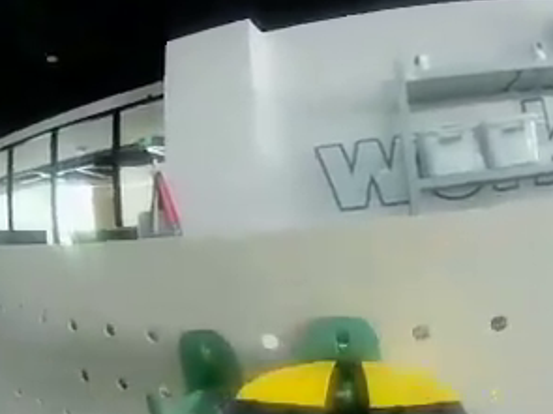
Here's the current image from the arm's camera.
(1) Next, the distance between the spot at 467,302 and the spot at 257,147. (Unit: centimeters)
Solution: 255.6
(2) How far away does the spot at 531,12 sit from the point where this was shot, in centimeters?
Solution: 218.9
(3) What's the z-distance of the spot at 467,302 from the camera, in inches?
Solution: 4.3
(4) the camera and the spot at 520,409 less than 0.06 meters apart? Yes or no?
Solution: No.
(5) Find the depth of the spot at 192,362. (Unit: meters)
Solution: 0.140
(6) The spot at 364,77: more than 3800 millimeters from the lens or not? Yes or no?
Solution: No.
